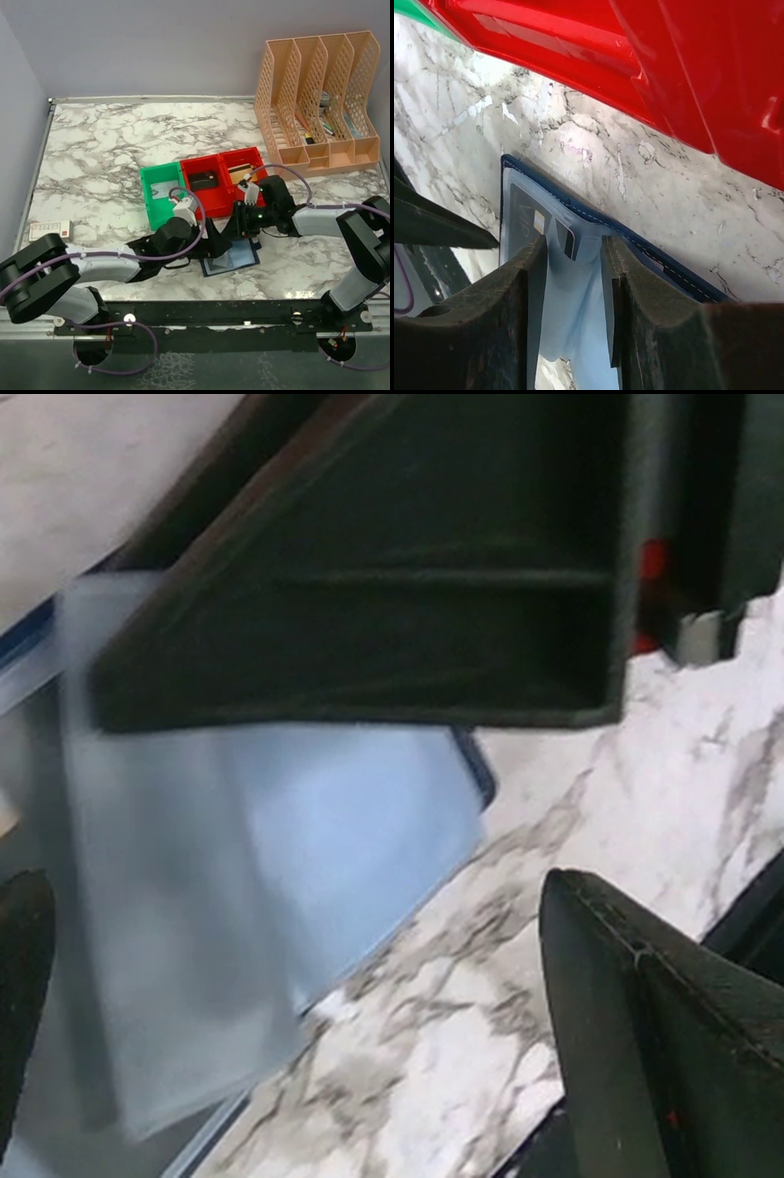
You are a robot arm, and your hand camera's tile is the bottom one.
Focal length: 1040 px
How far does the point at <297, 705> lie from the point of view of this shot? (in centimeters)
15.9 cm.
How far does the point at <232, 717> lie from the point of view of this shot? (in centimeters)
15.9 cm.
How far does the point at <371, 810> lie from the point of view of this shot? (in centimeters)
22.8 cm.
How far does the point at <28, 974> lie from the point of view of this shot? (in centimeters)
13.4 cm.
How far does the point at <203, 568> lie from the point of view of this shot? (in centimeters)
14.5 cm.
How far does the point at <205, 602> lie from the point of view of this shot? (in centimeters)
14.9 cm.
